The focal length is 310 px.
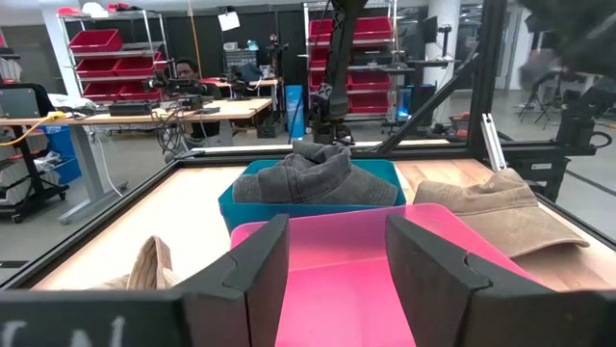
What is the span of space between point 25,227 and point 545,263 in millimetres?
3506

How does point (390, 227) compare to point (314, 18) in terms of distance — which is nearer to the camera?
point (390, 227)

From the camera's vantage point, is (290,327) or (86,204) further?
(86,204)

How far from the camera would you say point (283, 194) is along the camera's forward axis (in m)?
0.415

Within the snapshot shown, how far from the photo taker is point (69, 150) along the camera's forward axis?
3.301 m

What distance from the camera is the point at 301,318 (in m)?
0.319

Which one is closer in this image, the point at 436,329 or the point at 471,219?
the point at 436,329

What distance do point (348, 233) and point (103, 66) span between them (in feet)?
17.989

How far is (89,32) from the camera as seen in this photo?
4382 millimetres

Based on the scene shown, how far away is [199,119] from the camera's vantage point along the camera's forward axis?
2.077m

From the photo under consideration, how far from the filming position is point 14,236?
2.470m

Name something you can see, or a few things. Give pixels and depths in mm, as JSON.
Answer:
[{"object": "pink bin", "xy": [336, 280], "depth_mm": 372}]

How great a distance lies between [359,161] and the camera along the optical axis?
58.1 cm

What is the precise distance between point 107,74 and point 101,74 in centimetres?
9.1

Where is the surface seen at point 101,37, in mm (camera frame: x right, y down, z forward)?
(-2992, -1995, 4409)

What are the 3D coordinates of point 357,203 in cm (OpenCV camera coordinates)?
(6.4, 3.7, 42.5)

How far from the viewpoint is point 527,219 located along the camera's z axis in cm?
39.9

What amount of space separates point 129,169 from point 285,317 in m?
3.742
